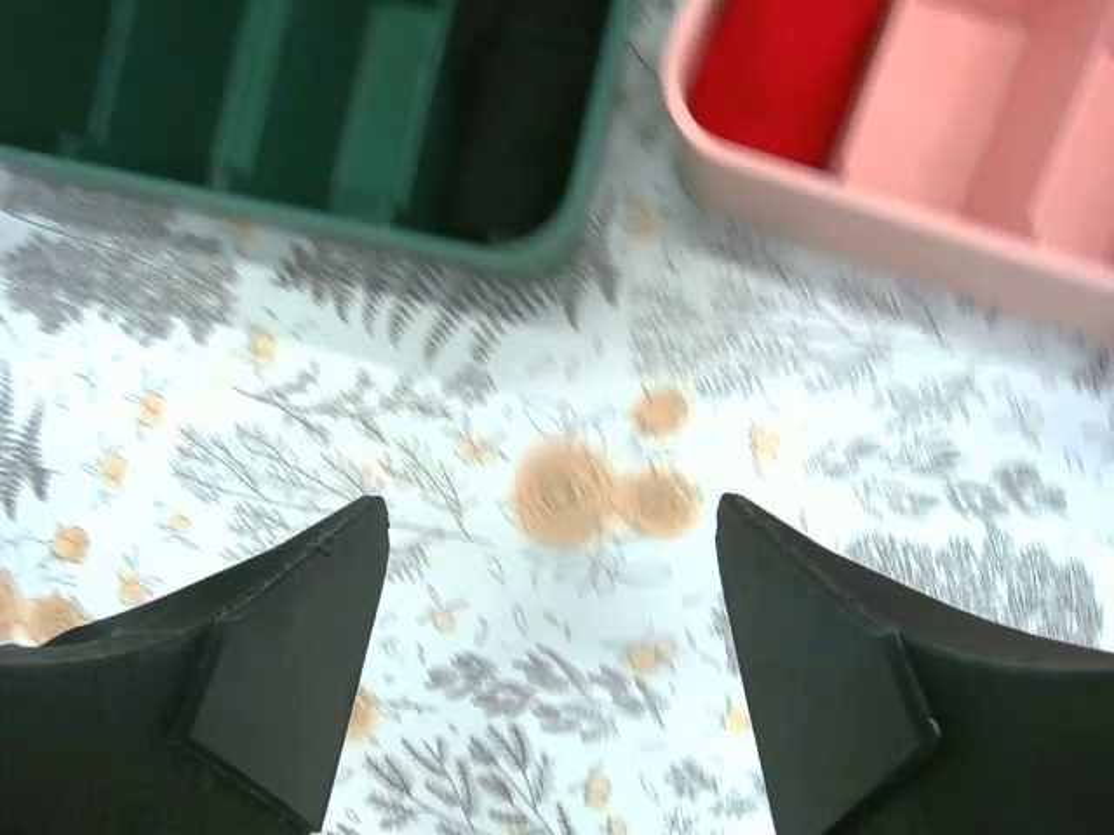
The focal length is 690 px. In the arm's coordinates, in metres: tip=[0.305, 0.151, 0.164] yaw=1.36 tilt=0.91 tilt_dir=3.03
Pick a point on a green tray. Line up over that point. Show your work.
Green tray: at (296, 113)
Spot straight below the gripper: (598, 479)
Offset right in the picture ≈ -0.112 m
Offset up in the picture ≈ 0.143 m
Picture right, in the arm's axes = (cos(yaw), sin(yaw)) = (cos(1.36), sin(1.36)) = (0.209, 0.978)
Picture up, in the arm's axes = (-sin(yaw), cos(yaw)) = (-0.978, 0.209)
Move = offset right × picture right + offset up × picture up = -0.112 × (0.209, 0.978) + 0.143 × (-0.978, 0.209) = (-0.163, -0.080) m
New position = tip + move = (0.305, 0.151) + (-0.163, -0.080) = (0.142, 0.071) m
Distance to move = √((-0.163)² + (-0.080)²) = 0.182 m
Lined up before moving (within 0.02 m)? 0.182 ≥ 0.02, so no
